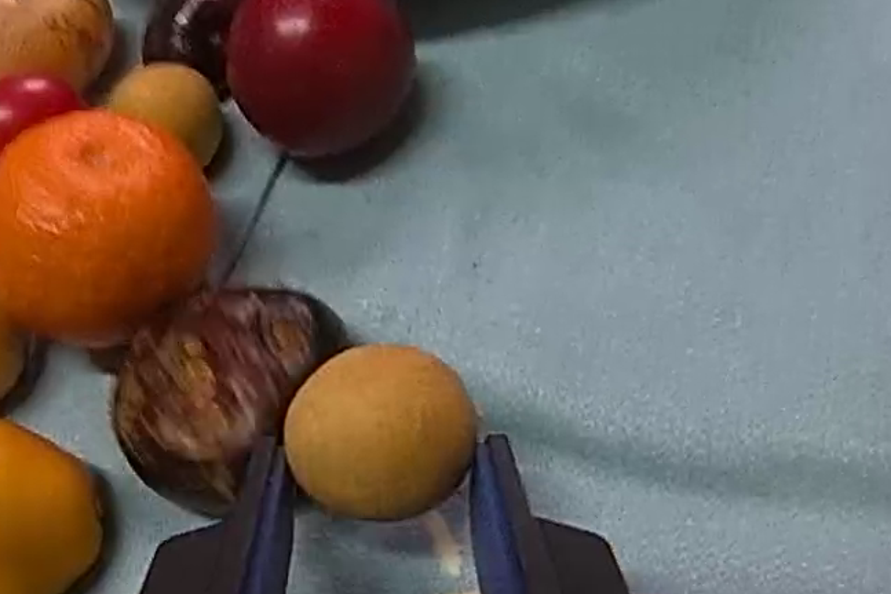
<question>Scanning upward from the bottom edge of the image, which of the dark wrinkled fruit @ (x=214, y=392) or the red plum do you hit last?</question>
<answer>The red plum.</answer>
<question>Swinging the camera to the right, is the dark wrinkled fruit @ (x=214, y=392) lost from view later or earlier than the middle of the current shot?</question>
<answer>Earlier.</answer>
<question>A rangefinder aimed at the red plum accidentally measured the small tan fruit @ (x=382, y=433) instead. Is the resulting reading for the red plum too high or too low?</question>
<answer>Too low.</answer>
<question>If the rule is 'grab the red plum unless it is farther from the camera than the small tan fruit @ (x=382, y=433)', should the red plum be grabbed?</question>
<answer>No.</answer>
<question>True or false: from the camera, it is false that the small tan fruit @ (x=382, y=433) is left of the dark wrinkled fruit @ (x=214, y=392)?</question>
<answer>True.</answer>
